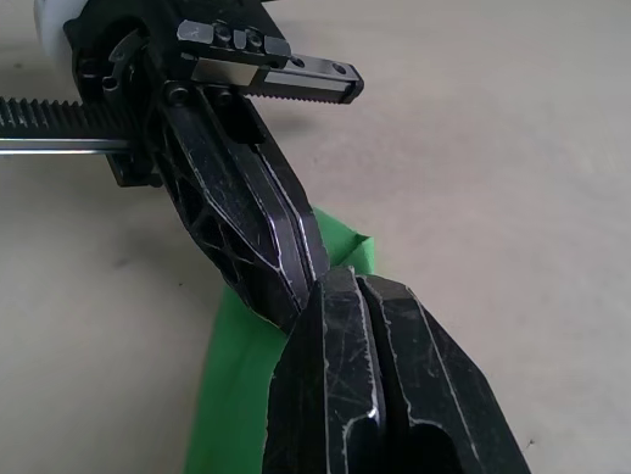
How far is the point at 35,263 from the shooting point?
0.422 feet

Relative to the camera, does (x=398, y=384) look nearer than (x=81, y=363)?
Yes

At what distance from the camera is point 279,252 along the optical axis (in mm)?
94

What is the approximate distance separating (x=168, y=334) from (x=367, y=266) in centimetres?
5.2

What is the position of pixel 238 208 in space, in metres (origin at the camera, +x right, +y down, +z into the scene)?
(-0.016, -0.006, 0.100)

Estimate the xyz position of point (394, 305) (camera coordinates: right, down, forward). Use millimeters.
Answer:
(13, 11, 76)

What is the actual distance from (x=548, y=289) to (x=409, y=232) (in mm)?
40

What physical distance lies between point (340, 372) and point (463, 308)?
0.07 meters

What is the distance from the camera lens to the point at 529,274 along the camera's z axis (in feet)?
0.42

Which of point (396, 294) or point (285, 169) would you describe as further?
point (285, 169)

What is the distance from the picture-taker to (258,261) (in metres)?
0.10

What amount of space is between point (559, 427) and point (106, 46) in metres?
0.14

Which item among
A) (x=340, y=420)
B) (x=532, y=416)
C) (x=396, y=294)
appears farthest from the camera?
(x=532, y=416)

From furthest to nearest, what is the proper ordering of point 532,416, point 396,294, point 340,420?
1. point 532,416
2. point 396,294
3. point 340,420

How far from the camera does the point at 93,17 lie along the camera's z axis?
4.62 inches

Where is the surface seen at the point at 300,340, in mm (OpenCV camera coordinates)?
(-2, 16, 72)

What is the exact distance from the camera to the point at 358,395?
5.9 cm

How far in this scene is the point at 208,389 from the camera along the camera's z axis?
105 mm

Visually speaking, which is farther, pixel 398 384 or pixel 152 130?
pixel 152 130

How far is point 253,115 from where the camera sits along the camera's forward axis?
111mm

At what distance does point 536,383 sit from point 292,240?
0.216ft

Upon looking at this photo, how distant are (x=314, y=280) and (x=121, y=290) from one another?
0.06 metres

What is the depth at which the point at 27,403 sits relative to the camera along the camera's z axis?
0.10m
